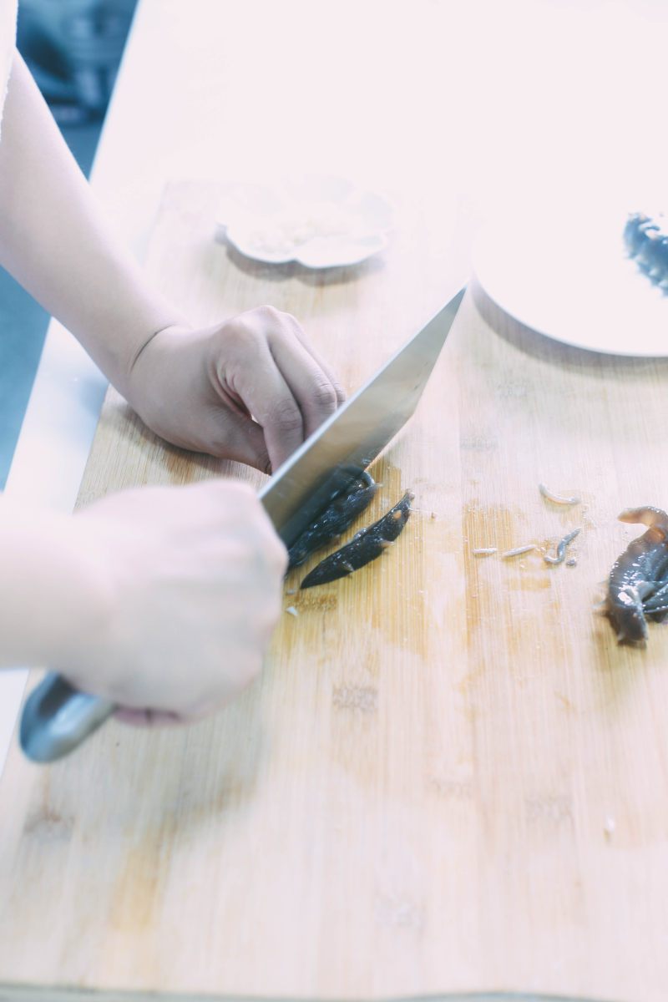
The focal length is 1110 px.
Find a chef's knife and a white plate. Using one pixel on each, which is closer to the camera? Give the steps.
Chef's knife: pixel (284, 508), depth ~ 46.6 cm
White plate: pixel (306, 220), depth ~ 67.7 cm
Depths: 46.6 < 67.7
Closer to the camera: chef's knife
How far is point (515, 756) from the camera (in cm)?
45.5
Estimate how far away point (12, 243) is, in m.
0.577
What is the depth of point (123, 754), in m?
0.454
